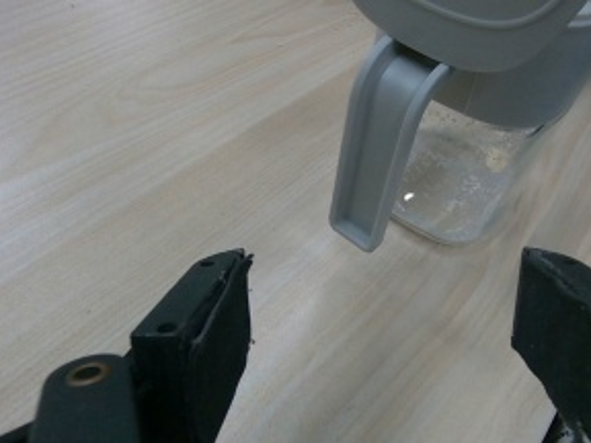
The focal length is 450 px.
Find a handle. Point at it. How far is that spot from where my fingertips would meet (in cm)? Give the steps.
Where the fingertips would meet: pixel (386, 275), depth ≈ 11.4 cm
Handle: pixel (399, 81), depth ≈ 12.8 cm
Forward = object depth - fingertip depth = 12.8 - 11.4 = 1.4 cm
Right of the fingertips ≈ 0.5 cm
Down from the fingertips ≈ -5.5 cm
Total distance = √(forward² + right² + down²) = √(1.4² + 0.5² + (-5.5)²) = 5.7 cm
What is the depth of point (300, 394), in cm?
15.6
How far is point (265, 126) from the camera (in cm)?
23.9
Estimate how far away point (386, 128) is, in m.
0.134
